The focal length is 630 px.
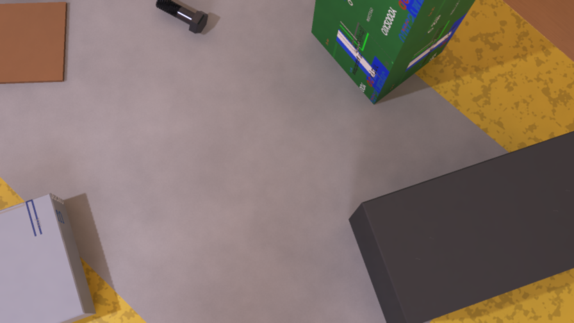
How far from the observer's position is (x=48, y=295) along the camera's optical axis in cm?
39.4

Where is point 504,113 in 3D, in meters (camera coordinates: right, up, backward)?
(0.160, 0.035, -0.459)

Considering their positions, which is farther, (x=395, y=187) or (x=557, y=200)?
(x=395, y=187)

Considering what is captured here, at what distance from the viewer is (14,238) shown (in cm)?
40.2

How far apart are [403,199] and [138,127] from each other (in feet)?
0.652

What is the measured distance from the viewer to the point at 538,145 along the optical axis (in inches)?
15.01

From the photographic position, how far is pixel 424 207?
0.371 metres

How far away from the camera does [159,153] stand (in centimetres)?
44.6

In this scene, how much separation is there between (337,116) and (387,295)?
138 millimetres

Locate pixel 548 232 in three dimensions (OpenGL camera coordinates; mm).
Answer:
(154, -42, -369)

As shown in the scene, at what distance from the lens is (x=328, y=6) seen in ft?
1.341

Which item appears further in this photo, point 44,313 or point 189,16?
point 189,16

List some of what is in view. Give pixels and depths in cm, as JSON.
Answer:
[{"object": "bolt", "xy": [184, 15], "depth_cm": 45.8}]

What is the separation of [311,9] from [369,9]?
0.394ft

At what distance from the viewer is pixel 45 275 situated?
0.397 m

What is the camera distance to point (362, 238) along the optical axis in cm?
40.5

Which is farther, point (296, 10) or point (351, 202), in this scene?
point (296, 10)

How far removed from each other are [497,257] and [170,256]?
0.697ft
